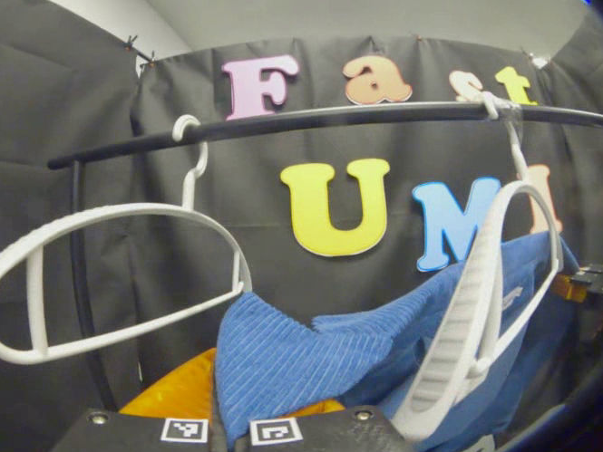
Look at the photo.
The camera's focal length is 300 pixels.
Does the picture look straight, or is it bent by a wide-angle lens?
Bent, with wide-angle distortion
which one is more distant the point at (422, 228) or the black rail near (340, 118)
point at (422, 228)
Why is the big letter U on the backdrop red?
The letter U isn't red; it's yellow.
What's the distance to the point at (448, 181) from the camera position in centimetres? Leave out the unit.
86.3
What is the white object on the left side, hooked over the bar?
A white plastic clothes hanger
